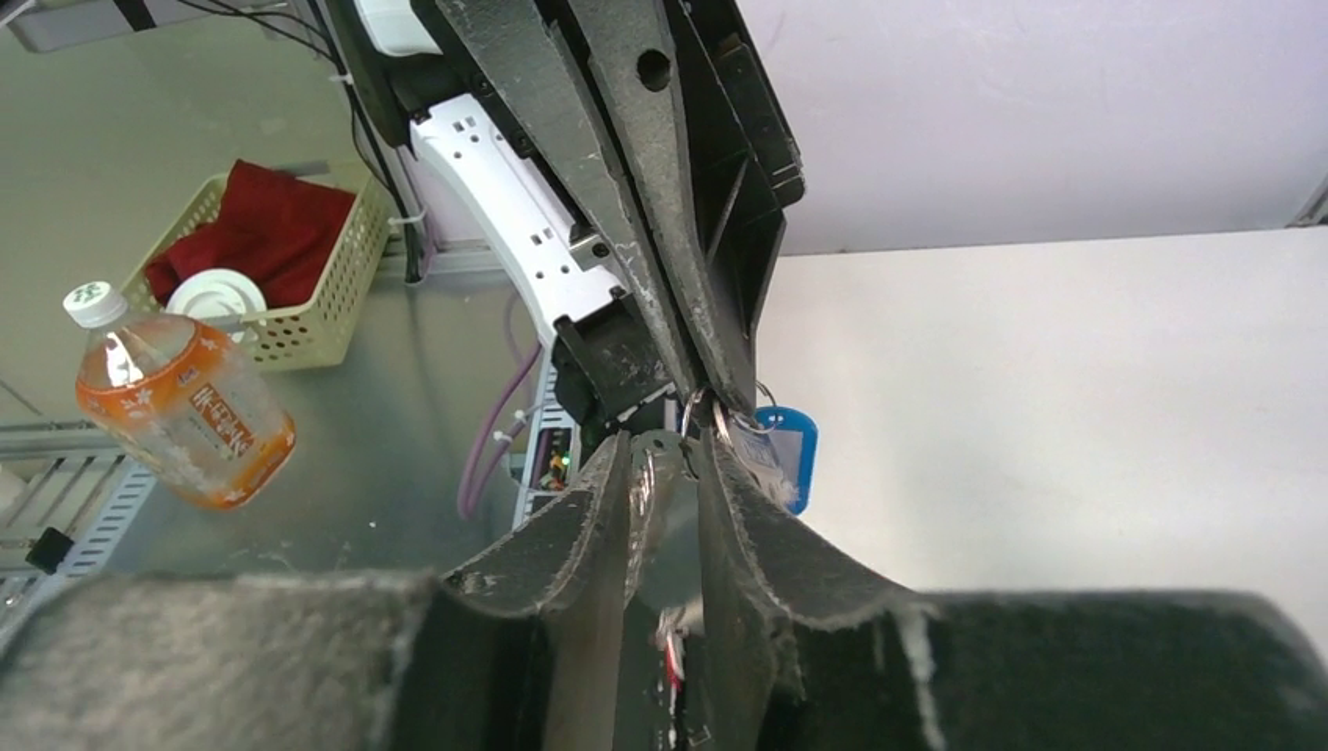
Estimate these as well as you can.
Quick question, how long is the orange bottle, in m? No need to be exact. 0.19 m
